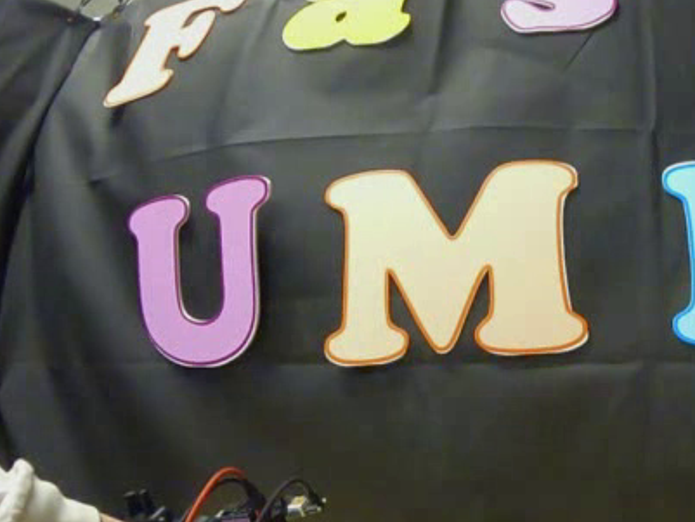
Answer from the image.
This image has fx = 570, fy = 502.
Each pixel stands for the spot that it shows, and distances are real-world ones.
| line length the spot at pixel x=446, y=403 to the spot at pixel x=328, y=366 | 18.3 centimeters. |
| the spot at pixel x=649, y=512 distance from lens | 60.6 centimeters. |
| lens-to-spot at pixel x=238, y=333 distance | 83.3 centimeters. |
